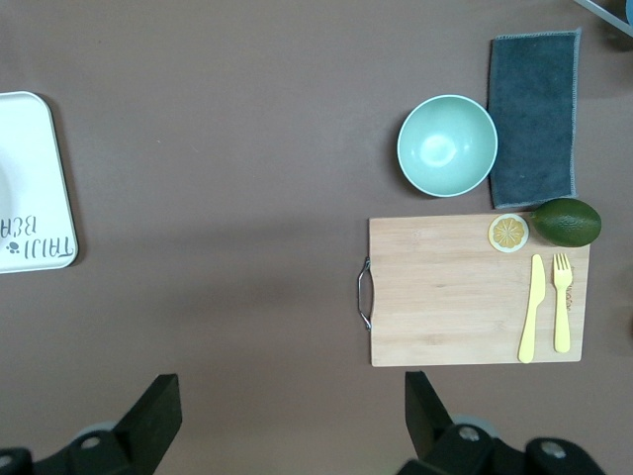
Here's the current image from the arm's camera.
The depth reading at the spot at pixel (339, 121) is 55cm.
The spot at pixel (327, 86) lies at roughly 55cm from the camera.
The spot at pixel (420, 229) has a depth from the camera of 57cm.
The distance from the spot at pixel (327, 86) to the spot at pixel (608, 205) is 45cm.
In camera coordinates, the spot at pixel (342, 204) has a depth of 57cm.
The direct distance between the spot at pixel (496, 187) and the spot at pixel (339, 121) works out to 25cm.
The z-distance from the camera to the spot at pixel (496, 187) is 56cm.
